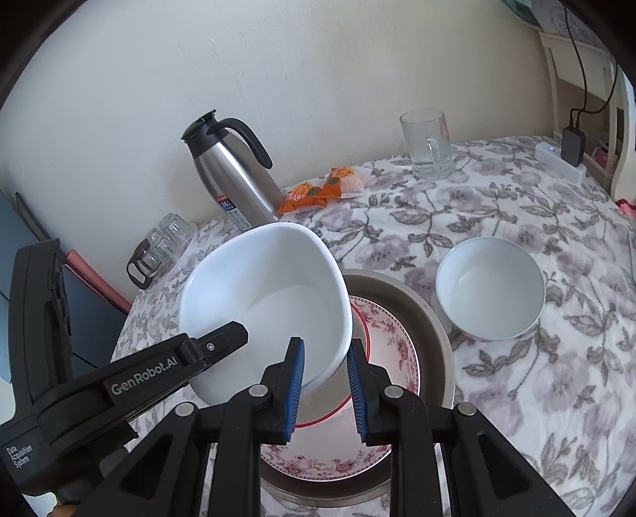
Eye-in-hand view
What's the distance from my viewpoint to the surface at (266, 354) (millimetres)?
171 mm.
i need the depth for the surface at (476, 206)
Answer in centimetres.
30.1 cm.
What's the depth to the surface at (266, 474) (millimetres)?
161 mm.
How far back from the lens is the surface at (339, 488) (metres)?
0.136 m.
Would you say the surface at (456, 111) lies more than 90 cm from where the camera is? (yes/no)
No.
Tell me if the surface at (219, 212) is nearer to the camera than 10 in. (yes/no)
No.
